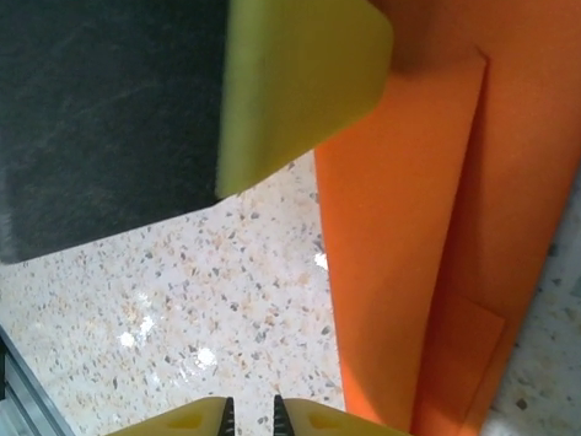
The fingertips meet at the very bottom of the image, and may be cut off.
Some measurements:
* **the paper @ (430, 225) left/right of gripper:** right
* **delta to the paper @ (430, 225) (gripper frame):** right: 3.5 cm, up: 3.2 cm and forward: 2.0 cm
